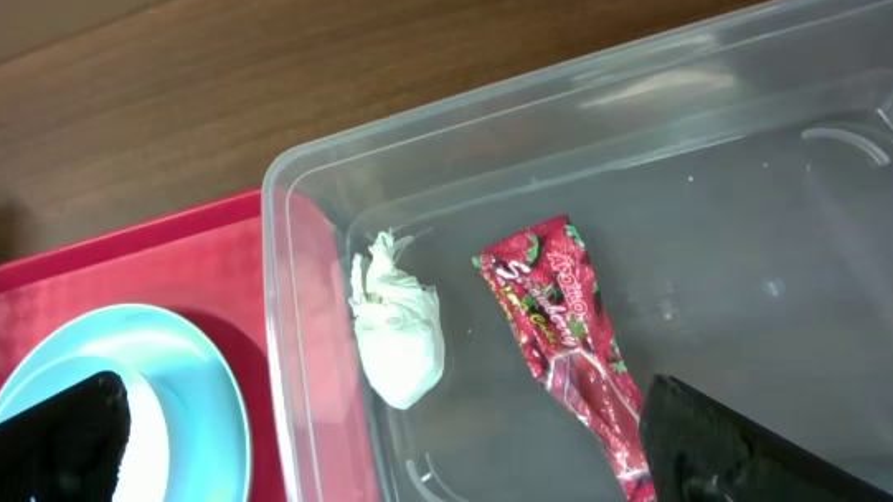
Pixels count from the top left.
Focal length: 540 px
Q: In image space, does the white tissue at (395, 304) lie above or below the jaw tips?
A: above
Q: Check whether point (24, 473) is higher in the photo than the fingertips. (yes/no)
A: no
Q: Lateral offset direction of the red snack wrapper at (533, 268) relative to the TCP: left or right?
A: right
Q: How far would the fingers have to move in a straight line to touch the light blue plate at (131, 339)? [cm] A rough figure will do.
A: 29 centimetres
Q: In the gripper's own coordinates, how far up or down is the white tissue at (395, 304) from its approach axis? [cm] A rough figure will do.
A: 9 centimetres down
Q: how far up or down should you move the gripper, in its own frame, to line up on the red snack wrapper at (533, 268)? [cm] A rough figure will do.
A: 8 centimetres down
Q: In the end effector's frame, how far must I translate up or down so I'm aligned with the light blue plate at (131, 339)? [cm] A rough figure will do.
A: 15 centimetres down
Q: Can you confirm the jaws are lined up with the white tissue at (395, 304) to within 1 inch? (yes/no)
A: no
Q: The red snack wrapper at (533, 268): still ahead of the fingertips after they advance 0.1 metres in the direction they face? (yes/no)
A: yes
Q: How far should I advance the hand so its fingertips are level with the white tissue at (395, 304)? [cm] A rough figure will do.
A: 16 centimetres
